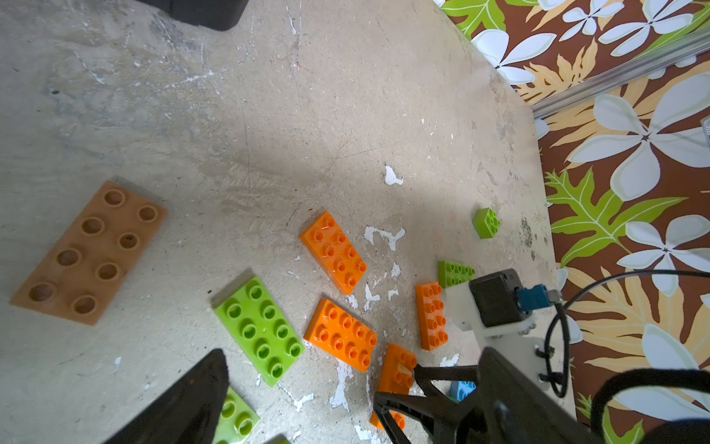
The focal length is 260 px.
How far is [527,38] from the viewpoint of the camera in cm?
54.5

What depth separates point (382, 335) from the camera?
0.840 ft

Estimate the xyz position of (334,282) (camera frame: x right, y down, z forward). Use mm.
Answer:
(-17, 49, 228)

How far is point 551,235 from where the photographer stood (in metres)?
0.688

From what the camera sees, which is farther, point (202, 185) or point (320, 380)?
point (320, 380)

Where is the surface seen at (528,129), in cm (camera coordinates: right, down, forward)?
(43.2, -21.4, 64.7)

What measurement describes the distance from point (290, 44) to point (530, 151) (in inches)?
24.25

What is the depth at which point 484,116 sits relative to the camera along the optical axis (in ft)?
1.616

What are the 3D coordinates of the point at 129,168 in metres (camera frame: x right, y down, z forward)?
(-0.133, -0.029, 0.154)

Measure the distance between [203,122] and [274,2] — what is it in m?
0.136

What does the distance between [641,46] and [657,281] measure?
0.469 meters

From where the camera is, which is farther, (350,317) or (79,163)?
(350,317)

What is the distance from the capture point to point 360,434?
0.226 metres

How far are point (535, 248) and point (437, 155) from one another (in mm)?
342

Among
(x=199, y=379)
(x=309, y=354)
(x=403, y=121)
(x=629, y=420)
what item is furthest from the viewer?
(x=629, y=420)

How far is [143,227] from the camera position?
14.6cm

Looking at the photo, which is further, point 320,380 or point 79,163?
point 320,380

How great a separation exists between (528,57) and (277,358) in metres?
0.749

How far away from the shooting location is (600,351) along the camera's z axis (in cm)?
58.5

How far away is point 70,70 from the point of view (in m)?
0.143

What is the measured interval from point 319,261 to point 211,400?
13.7 cm

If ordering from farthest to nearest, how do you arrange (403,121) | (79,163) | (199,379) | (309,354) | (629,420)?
(629,420)
(403,121)
(309,354)
(79,163)
(199,379)

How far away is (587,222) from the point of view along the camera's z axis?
0.632 meters
